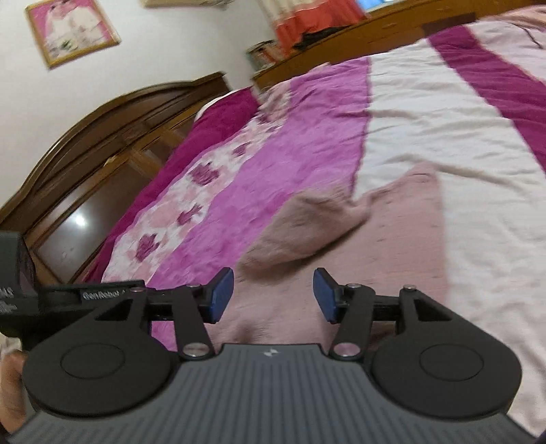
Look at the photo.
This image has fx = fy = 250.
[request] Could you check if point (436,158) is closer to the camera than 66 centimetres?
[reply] yes
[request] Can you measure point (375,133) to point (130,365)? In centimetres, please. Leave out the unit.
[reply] 55.1
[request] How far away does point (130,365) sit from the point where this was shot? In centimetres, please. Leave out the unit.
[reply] 4.4
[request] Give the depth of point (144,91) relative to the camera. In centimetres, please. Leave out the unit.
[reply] 130.1
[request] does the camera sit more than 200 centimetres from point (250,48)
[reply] yes
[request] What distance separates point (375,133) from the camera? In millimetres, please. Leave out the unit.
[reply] 490
